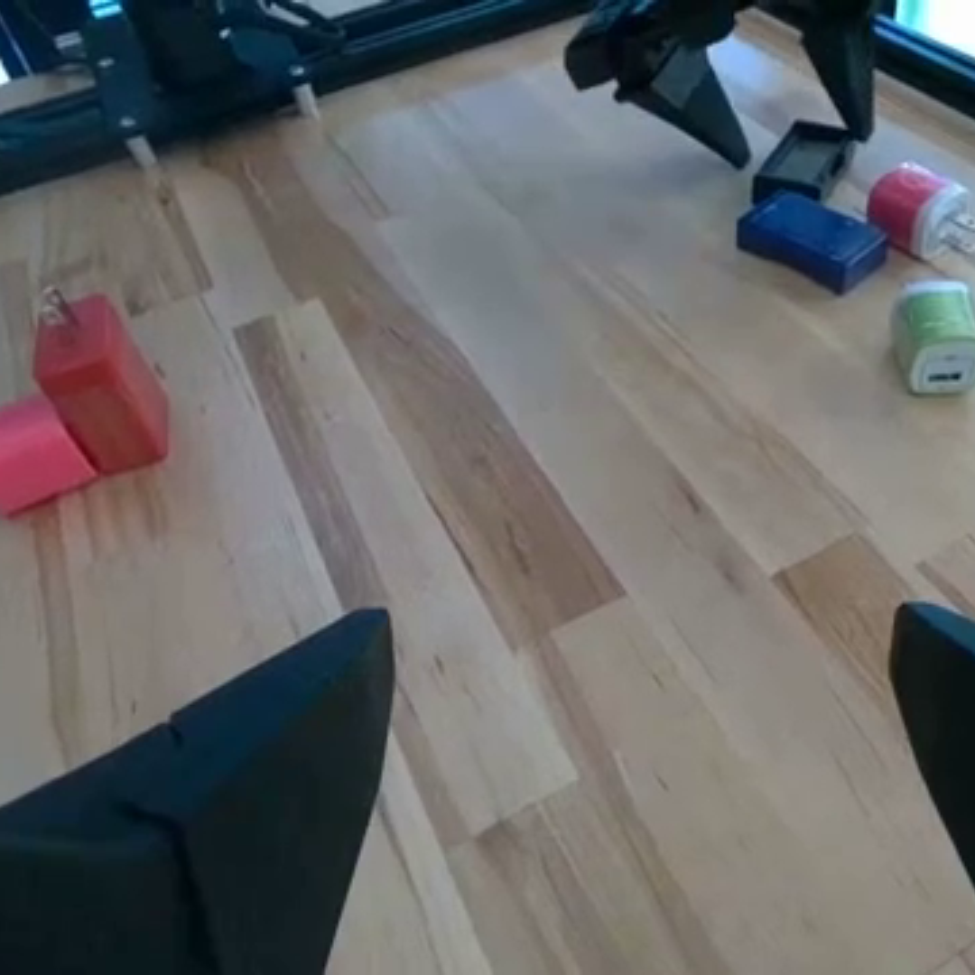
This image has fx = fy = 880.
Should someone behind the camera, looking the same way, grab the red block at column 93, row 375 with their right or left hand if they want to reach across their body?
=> right
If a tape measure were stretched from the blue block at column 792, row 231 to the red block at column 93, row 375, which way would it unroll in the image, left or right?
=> left
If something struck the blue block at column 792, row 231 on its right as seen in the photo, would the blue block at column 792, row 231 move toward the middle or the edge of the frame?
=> the middle
